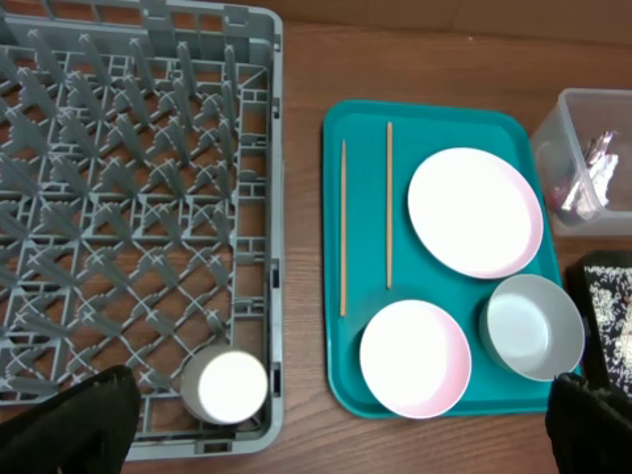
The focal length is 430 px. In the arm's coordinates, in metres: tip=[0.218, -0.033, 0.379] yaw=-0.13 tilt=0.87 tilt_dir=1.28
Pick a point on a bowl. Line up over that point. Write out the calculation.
Bowl: pixel (415, 346)
Spot straight below the gripper: (279, 409)
Gap right in the image ≈ 0.147 m
Gap up in the image ≈ 0.066 m
Image right, in the arm's axes = (cos(yaw), sin(yaw)) = (cos(-0.13), sin(-0.13)) = (0.992, -0.130)
Image up, in the arm's axes = (-sin(yaw), cos(yaw)) = (0.130, 0.992)
Move = gap right × image right + gap up × image up = 0.147 × (0.992, -0.130) + 0.066 × (0.130, 0.992) = (0.154, 0.046) m
Target = tip + move = (0.218, -0.033) + (0.154, 0.046) = (0.372, 0.013) m
Distance to move = √(0.154² + 0.046²) = 0.161 m
Lined up to begin with (within 0.02 m)? 0.161 ≥ 0.02, so no
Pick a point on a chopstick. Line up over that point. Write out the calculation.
Chopstick: pixel (341, 212)
Spot straight below the gripper: (279, 409)
Gap right in the image ≈ 0.067 m
Gap up in the image ≈ 0.231 m
Image right, in the arm's axes = (cos(yaw), sin(yaw)) = (cos(-0.13), sin(-0.13)) = (0.992, -0.130)
Image up, in the arm's axes = (-sin(yaw), cos(yaw)) = (0.130, 0.992)
Move = gap right × image right + gap up × image up = 0.067 × (0.992, -0.130) + 0.231 × (0.130, 0.992) = (0.096, 0.220) m
Target = tip + move = (0.218, -0.033) + (0.096, 0.220) = (0.314, 0.187) m
Distance to move = √(0.096² + 0.220²) = 0.240 m
Lined up to begin with (within 0.02 m)? 0.240 ≥ 0.02, so no
